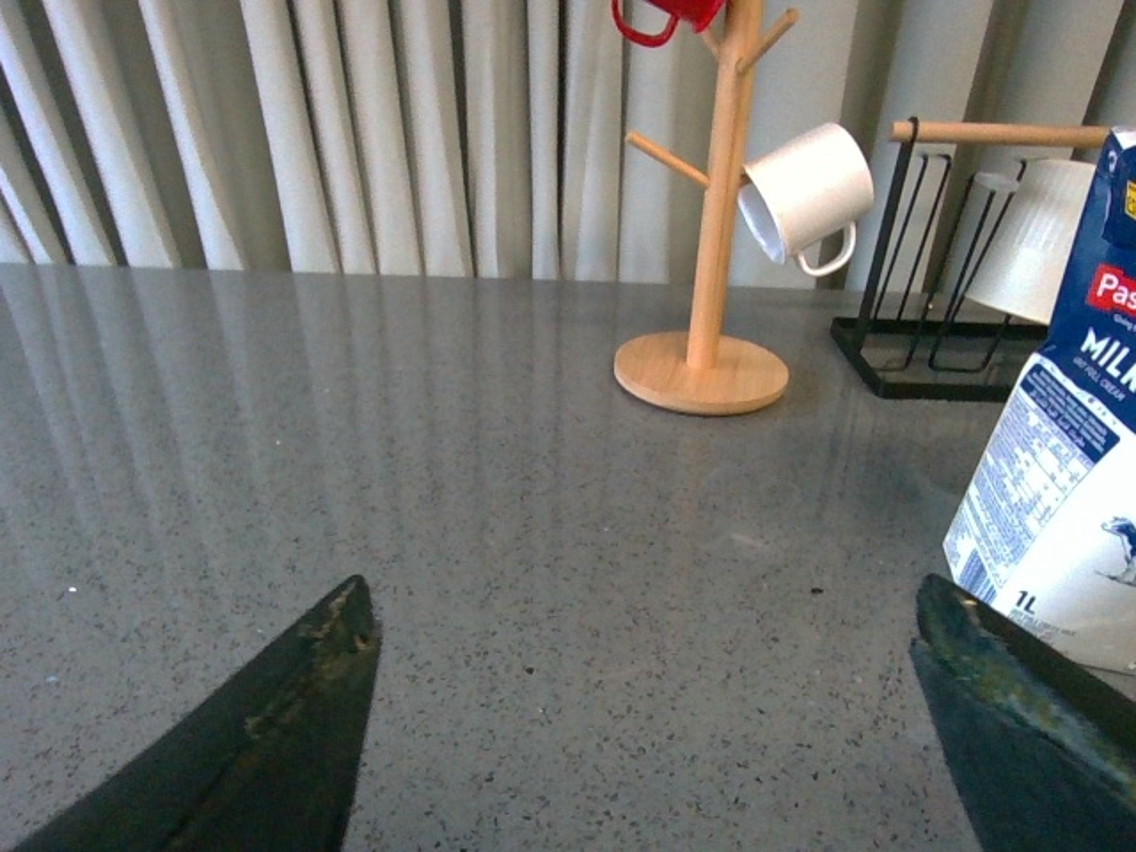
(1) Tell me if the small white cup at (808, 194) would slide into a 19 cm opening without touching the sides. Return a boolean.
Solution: true
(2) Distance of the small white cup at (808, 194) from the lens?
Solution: Somewhere near 44.1 cm.
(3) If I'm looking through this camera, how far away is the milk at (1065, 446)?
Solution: 26.7 cm, roughly.
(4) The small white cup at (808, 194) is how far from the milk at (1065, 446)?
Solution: I'd say 23.6 cm.
